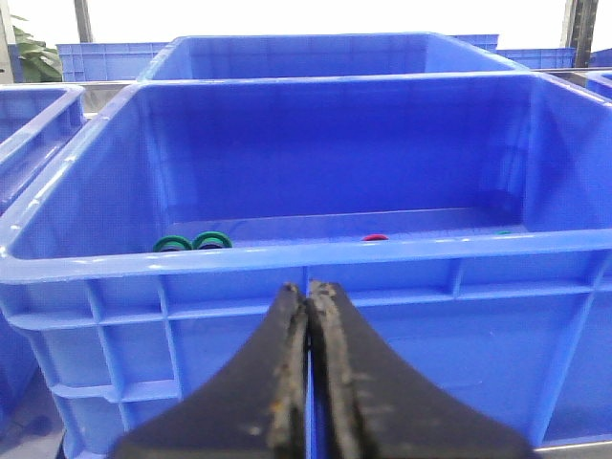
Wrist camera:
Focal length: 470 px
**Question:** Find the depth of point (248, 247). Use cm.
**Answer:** About 49.7 cm.

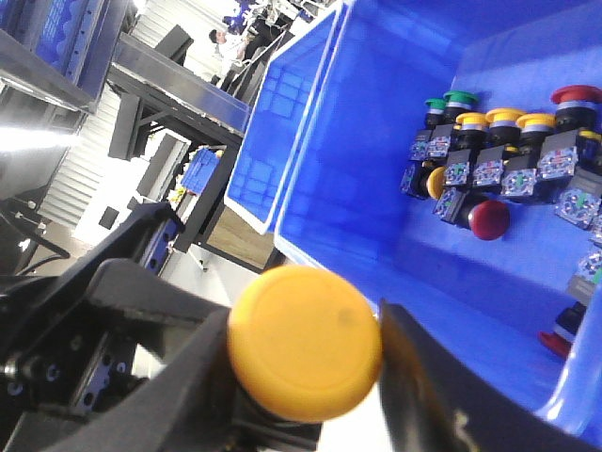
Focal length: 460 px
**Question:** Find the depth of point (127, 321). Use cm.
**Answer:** About 17.6 cm.

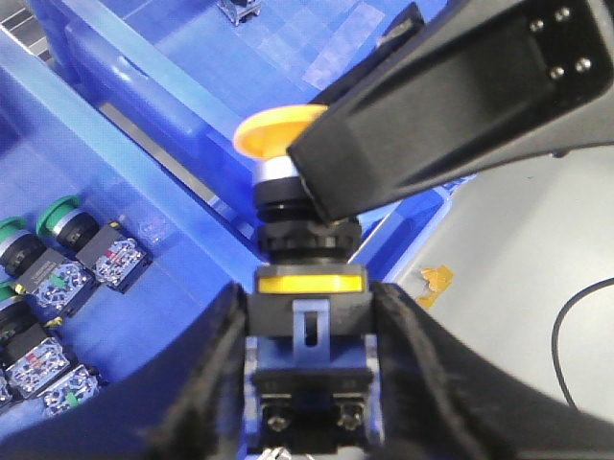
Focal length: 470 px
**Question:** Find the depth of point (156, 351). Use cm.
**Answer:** About 35.0 cm.

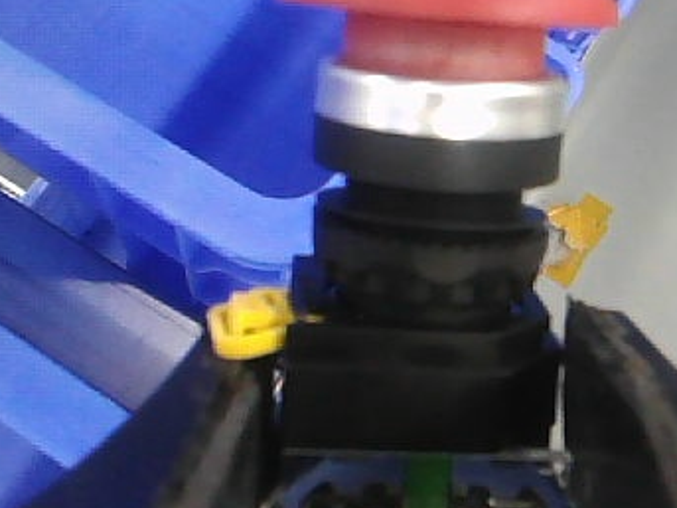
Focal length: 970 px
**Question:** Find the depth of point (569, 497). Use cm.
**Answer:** About 11.5 cm.

